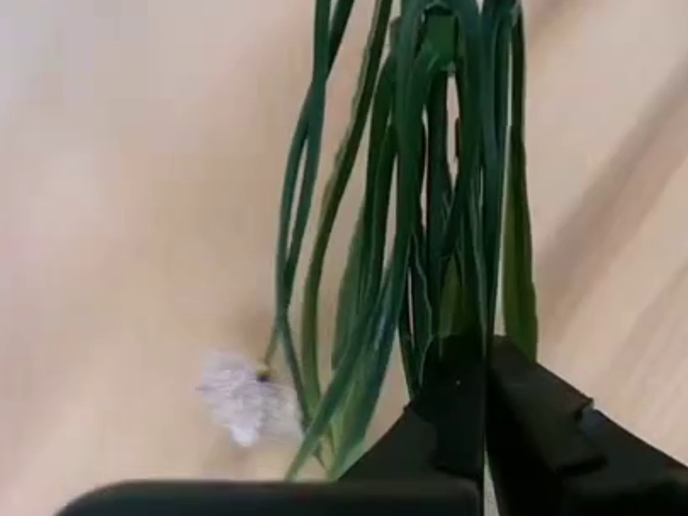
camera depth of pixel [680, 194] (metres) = 0.16
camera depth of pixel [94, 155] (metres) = 0.14
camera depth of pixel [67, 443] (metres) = 0.17
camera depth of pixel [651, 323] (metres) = 0.17
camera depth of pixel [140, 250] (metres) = 0.15
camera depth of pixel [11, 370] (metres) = 0.16
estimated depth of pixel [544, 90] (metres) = 0.14
